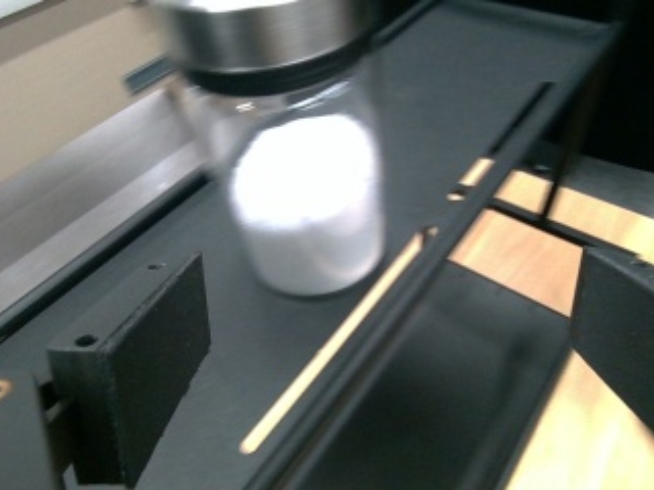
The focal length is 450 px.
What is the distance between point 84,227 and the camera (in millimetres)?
1438

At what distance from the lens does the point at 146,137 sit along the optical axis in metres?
1.63

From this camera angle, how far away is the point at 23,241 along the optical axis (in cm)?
138.5

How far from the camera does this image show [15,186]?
4.699 feet

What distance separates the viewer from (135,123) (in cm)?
163.9
